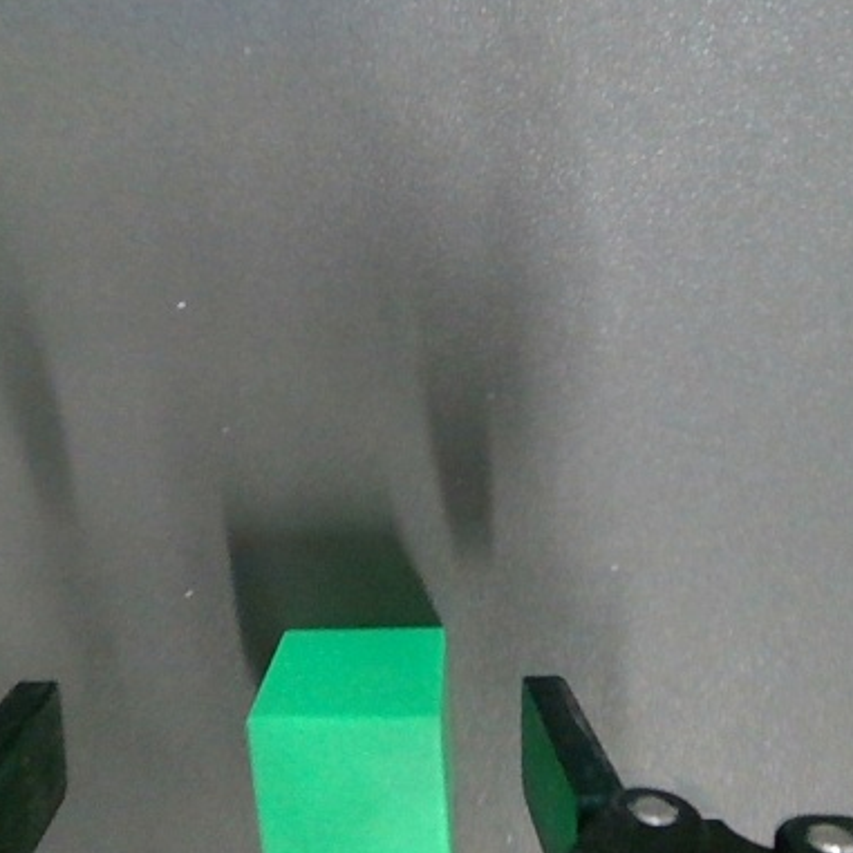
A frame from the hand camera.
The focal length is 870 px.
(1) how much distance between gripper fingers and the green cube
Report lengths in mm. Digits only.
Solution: 18
